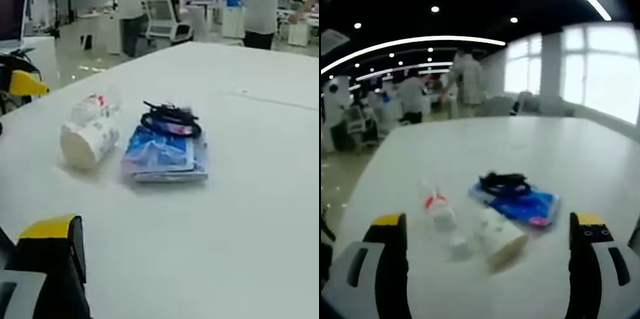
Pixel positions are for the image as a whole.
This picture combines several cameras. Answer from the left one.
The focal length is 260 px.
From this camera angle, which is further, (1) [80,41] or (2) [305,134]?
(1) [80,41]

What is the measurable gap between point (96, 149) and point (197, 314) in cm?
26.6

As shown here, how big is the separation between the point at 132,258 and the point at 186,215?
8.7 cm

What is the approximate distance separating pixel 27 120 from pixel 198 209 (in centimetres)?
47.6

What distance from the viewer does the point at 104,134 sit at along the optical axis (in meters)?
0.41

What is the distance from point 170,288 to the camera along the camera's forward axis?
0.24m

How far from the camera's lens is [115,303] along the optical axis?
22.7 cm

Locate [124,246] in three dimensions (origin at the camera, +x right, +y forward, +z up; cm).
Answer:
(-4.4, 28.7, -9.9)

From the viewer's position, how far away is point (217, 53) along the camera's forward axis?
996mm

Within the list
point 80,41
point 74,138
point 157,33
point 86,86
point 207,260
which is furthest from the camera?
point 80,41

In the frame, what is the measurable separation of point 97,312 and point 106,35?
4.85m

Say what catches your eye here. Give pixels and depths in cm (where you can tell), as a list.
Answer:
- packet (163, 155): 35.0 cm
- cable (169, 119)

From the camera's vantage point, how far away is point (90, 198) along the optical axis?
35.6cm

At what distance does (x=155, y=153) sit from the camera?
354 mm

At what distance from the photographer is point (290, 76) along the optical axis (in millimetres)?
710

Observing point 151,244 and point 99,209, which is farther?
point 99,209

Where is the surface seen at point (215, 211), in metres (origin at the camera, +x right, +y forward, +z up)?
(0.066, 0.315, -0.066)

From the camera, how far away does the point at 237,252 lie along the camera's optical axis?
260 millimetres
